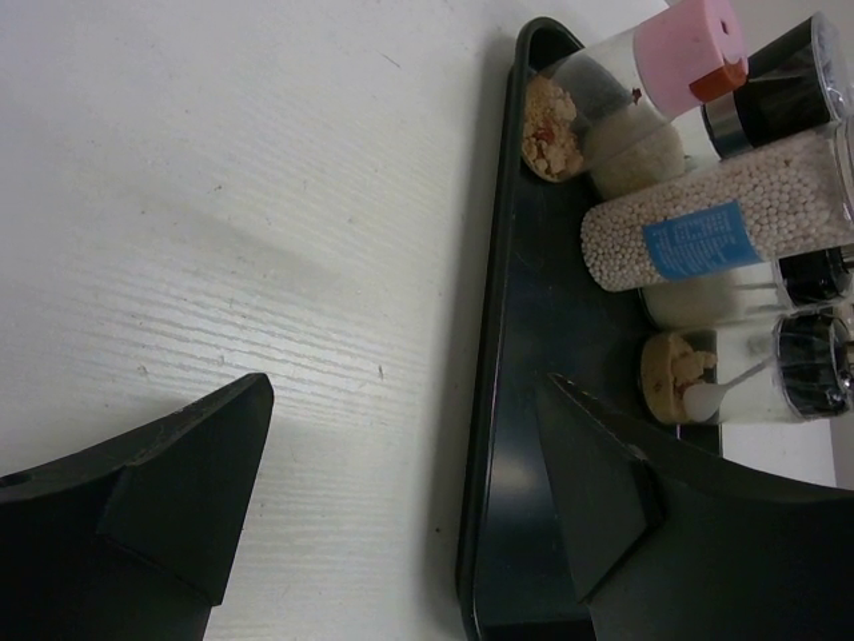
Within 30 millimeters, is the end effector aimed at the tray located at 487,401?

no

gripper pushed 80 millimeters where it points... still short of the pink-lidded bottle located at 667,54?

yes

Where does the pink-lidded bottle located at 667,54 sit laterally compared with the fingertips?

right: 118 millimeters

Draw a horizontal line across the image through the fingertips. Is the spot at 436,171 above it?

yes

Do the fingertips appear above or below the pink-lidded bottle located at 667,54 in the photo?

below

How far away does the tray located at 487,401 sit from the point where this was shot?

234 millimeters

